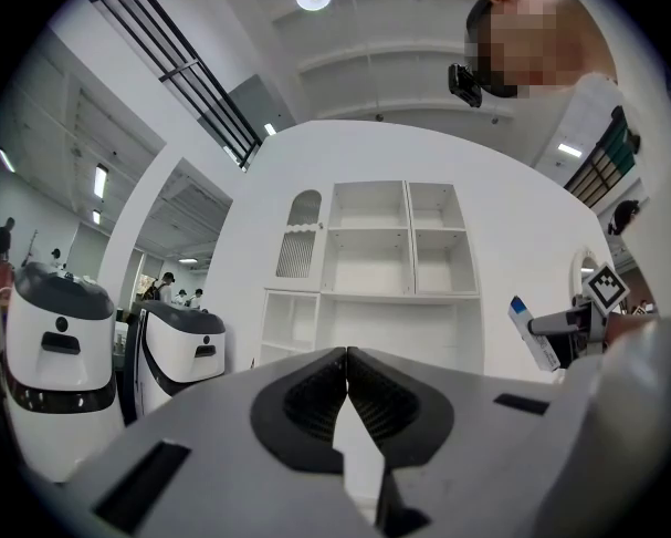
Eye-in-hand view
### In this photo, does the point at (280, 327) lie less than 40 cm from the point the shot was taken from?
No

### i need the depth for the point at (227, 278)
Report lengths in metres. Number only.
1.37

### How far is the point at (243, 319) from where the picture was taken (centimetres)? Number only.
118

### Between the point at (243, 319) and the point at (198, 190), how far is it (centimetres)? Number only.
188

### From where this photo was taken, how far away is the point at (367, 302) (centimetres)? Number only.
94

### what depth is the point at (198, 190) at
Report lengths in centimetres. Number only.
175

